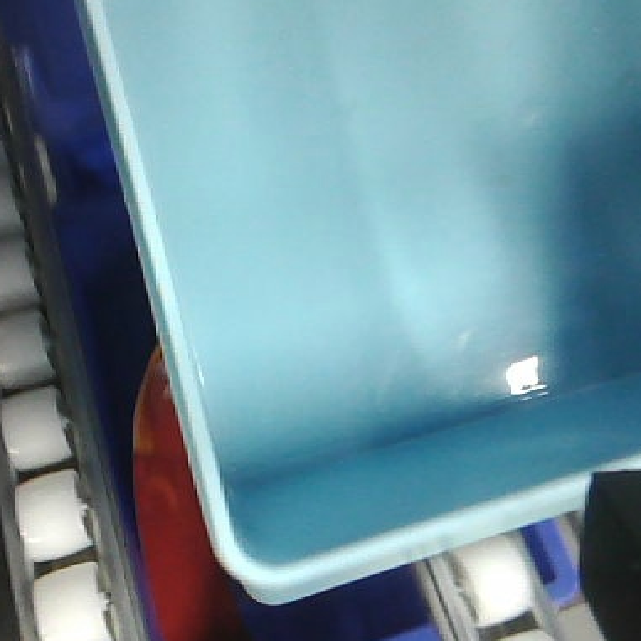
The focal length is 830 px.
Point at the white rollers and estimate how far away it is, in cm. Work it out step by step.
Position in the image: (42, 508)
Edges: (43, 474), (62, 558)
Size in pixels = sqrt((62 - 43)^2 + (558 - 474)^2) = 86 px
Physical size: about 3.2 cm
Distance = focal length * physical size / size in pixels = 830 * 3.2 / 86 = 30.9 cm
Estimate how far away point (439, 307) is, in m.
0.309
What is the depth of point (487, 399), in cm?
30.5
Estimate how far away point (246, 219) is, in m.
0.309
